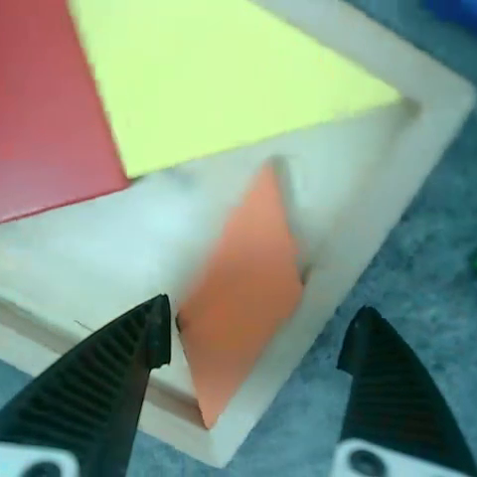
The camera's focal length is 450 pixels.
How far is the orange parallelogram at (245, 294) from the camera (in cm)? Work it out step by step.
Physical span ≈ 3.1 cm
Edge pixels: (200, 266), (288, 321)
Span in the image = √((288 - 200)² + (321 - 266)²) = 104 px
Depth = focal length · physical span / span in the image = 450 · 3.1 / 104 = 13.4 cm
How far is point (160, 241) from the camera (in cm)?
13.2
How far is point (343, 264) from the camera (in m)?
0.129
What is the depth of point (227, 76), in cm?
11.9
